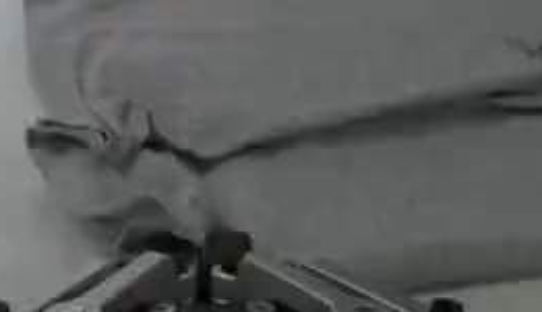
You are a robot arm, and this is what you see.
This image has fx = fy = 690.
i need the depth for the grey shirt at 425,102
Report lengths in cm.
~31.8 cm
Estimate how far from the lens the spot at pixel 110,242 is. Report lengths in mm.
~224 mm
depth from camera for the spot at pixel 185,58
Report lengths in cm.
~34.3 cm
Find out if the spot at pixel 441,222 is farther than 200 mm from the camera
Yes
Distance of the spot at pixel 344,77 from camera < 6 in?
No
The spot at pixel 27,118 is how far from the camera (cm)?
~28.3 cm
